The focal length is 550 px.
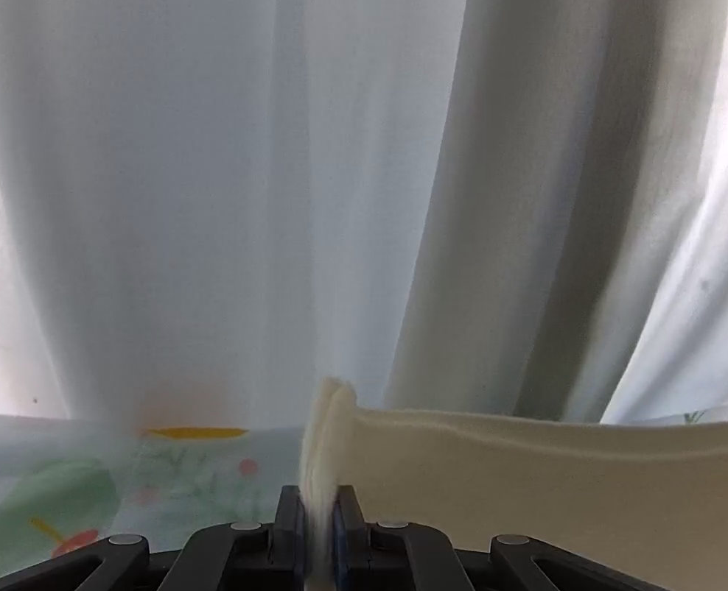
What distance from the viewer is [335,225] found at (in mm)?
259

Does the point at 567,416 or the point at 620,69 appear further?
the point at 567,416

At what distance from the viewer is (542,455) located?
0.632ft

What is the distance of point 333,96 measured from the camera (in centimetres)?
22.9

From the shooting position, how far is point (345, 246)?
0.26 m

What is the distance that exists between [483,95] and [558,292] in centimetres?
12.3

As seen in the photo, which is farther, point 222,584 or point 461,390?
point 461,390

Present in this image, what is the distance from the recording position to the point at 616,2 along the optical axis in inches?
7.77

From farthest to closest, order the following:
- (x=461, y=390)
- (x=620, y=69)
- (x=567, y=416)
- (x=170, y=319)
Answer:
(x=567, y=416) → (x=461, y=390) → (x=170, y=319) → (x=620, y=69)

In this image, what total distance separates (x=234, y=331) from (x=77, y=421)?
0.11m

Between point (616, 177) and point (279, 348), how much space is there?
7.74 inches

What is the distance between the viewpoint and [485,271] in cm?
25.7

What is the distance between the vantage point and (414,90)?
0.22 m

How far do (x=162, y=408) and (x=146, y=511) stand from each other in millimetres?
74

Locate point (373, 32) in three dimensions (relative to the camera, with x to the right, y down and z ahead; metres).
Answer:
(0.006, -0.109, 0.210)

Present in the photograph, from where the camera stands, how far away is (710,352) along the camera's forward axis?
32.3cm

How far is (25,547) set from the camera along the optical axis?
0.19 metres

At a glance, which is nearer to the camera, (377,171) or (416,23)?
(416,23)

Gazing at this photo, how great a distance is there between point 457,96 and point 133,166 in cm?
13.5

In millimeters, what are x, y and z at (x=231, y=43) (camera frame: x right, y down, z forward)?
(-51, -104, 202)

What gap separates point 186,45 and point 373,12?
7.5cm

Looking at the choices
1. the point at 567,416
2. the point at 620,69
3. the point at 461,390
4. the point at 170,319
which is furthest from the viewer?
the point at 567,416

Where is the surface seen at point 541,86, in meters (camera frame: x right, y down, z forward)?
(0.074, -0.088, 0.210)
